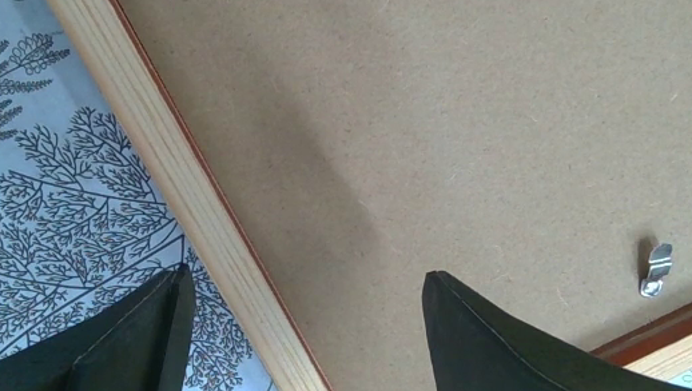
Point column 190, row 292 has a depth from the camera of 14 centimetres.
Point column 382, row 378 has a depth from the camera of 20 centimetres.
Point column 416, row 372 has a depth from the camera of 20 centimetres.
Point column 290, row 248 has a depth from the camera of 18 centimetres.
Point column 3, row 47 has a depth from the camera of 16 centimetres.
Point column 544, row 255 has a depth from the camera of 19 centimetres.
